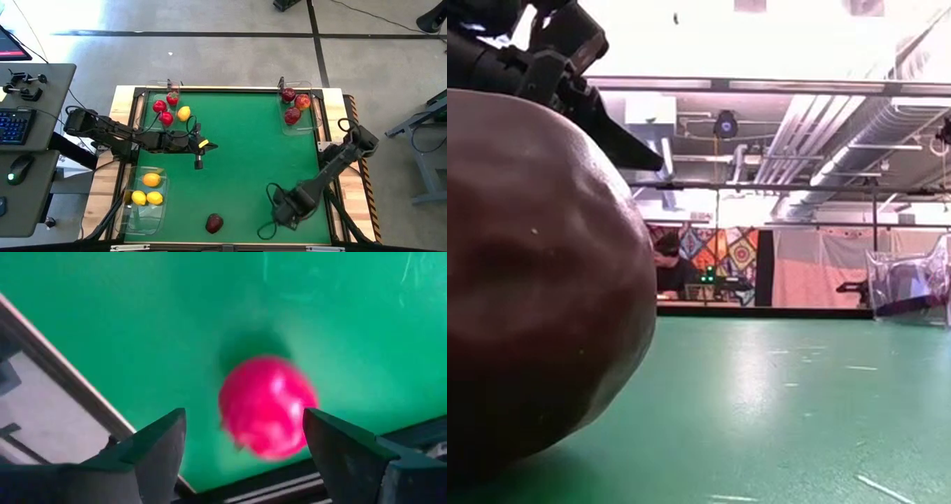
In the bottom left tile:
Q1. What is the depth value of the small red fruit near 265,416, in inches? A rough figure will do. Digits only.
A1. 6

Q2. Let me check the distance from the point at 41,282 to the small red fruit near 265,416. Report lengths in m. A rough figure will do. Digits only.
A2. 0.18

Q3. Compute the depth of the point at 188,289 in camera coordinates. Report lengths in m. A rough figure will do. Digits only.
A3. 0.16

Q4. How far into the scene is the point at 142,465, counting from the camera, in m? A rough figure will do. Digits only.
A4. 0.06

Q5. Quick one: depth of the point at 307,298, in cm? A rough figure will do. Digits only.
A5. 16

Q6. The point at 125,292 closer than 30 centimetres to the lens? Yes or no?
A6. yes

